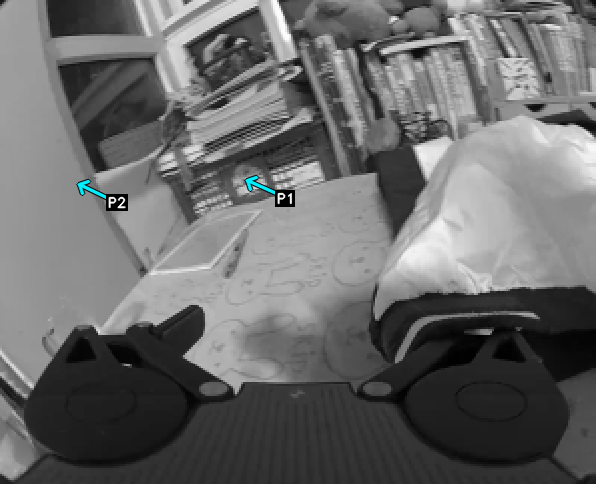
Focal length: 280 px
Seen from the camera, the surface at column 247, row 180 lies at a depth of 56 centimeters.
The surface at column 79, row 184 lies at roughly 36 centimeters from the camera.
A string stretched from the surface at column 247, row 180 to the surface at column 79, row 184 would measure 34 centimeters.
